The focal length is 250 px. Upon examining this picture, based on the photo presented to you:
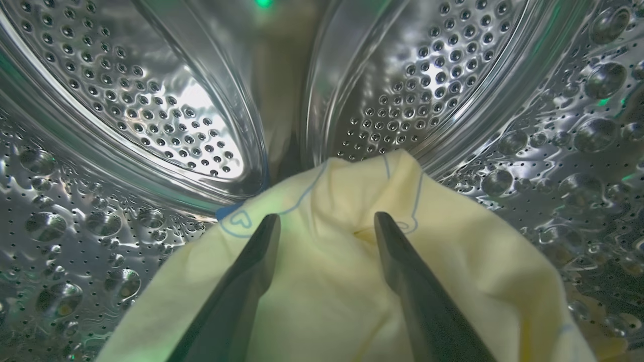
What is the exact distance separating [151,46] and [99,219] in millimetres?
158

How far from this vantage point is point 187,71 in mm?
218

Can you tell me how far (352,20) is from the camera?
201mm

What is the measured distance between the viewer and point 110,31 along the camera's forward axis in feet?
0.631

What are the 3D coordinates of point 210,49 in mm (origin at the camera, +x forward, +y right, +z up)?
(204, -93, 121)

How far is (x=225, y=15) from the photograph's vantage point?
18.6 cm

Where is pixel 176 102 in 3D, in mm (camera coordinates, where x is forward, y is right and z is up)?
(236, -139, 87)

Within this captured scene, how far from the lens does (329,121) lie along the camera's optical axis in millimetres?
255

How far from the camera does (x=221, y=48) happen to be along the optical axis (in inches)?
8.01

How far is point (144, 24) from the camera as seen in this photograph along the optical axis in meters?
0.190

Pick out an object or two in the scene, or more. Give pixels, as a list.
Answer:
- pale yellow garment [327, 291]

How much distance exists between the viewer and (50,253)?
0.179m

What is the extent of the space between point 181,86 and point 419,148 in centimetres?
25.0

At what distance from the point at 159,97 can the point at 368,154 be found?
0.217 meters

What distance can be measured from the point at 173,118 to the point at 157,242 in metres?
0.123
